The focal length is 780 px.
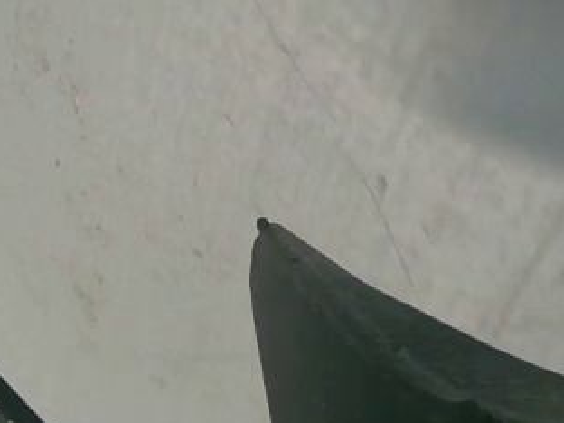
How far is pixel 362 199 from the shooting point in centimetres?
18.4

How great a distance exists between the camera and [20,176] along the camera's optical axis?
0.885ft

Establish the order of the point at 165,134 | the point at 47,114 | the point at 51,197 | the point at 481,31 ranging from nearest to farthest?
the point at 481,31 → the point at 165,134 → the point at 47,114 → the point at 51,197

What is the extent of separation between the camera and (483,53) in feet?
0.496

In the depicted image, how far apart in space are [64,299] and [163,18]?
13.8 centimetres

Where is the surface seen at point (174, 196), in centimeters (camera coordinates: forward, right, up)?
(22.3, -3.1, 0.4)

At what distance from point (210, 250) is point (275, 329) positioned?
0.094 meters

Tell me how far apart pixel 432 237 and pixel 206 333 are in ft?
0.301

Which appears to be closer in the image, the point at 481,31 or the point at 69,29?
the point at 481,31

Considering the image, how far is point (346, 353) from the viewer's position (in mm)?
99

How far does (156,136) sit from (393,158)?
2.80 inches

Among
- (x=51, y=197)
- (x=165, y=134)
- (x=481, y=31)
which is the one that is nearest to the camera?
(x=481, y=31)

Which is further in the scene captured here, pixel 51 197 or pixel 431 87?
pixel 51 197

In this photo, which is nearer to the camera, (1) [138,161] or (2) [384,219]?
(2) [384,219]

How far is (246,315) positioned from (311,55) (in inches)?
3.39

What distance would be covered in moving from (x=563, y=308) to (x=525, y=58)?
51 millimetres

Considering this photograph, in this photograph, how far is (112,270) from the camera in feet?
0.856

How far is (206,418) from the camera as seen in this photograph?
267 millimetres

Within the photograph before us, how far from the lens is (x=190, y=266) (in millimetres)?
234

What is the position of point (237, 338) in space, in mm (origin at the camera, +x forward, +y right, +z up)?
(236, -14, -37)

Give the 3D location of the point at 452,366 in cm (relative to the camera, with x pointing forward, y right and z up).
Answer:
(8.8, 1.7, -1.6)

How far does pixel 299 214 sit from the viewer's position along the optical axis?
19.8 cm

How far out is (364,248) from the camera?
19.0 centimetres
